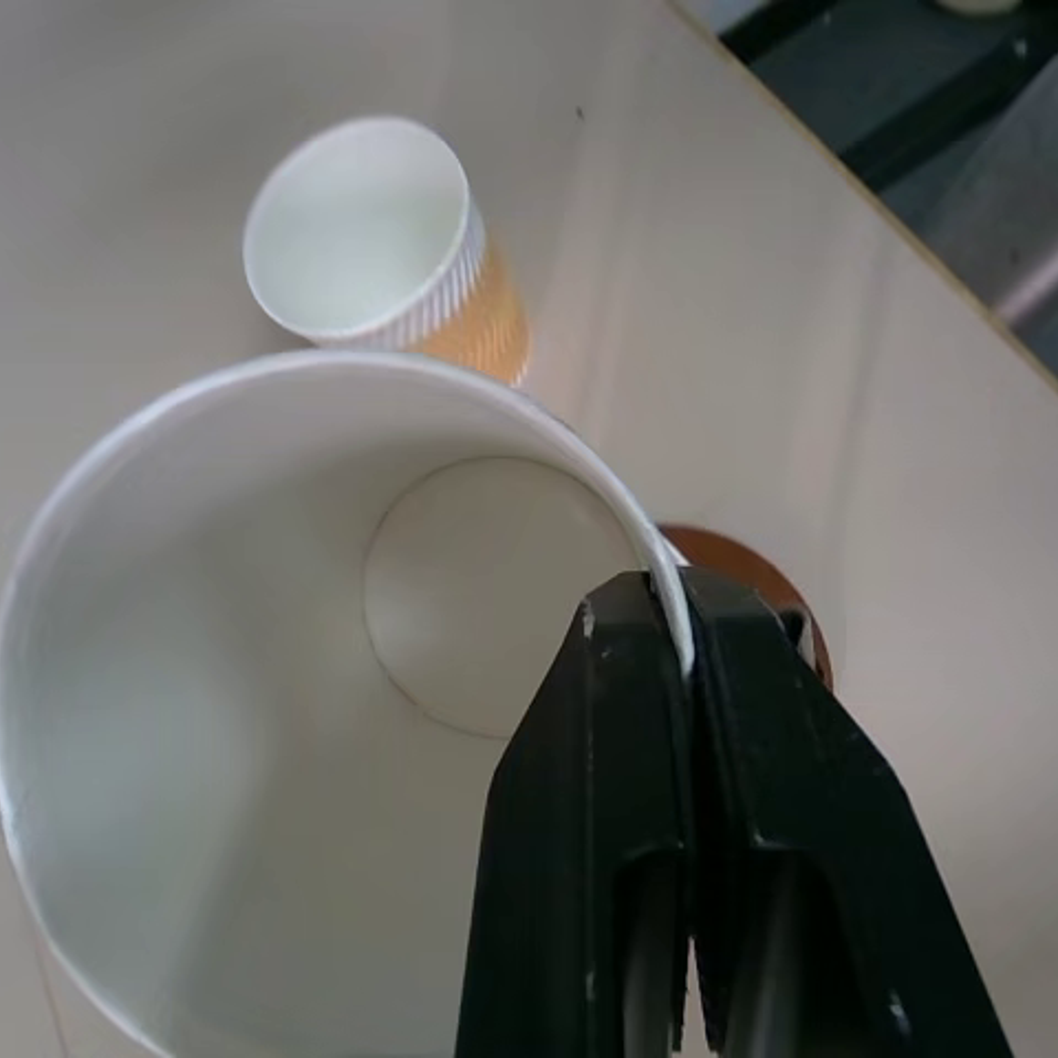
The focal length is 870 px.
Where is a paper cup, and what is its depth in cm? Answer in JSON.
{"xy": [258, 655], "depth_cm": 13.6}
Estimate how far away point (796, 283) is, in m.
0.295
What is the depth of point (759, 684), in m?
0.068
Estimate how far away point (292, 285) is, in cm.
25.7
